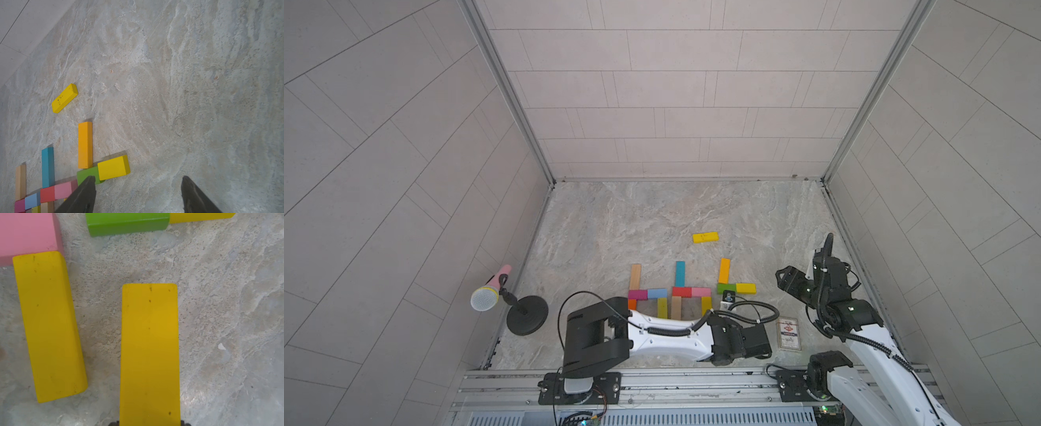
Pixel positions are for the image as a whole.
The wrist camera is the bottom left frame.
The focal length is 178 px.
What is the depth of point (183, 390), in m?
0.15
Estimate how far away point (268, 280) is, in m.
0.16
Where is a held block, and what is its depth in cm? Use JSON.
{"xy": [150, 353], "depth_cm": 9.1}
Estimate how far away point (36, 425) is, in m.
0.13
